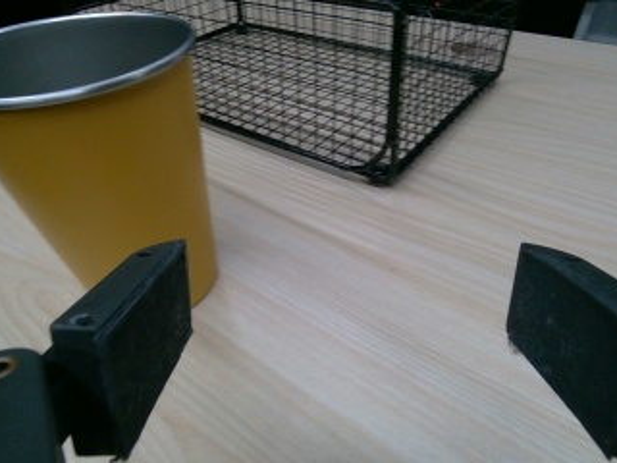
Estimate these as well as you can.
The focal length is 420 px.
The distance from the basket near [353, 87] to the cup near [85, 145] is 0.28 metres.
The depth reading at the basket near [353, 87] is 0.36 metres.
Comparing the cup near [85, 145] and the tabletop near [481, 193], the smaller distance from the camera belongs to the cup.
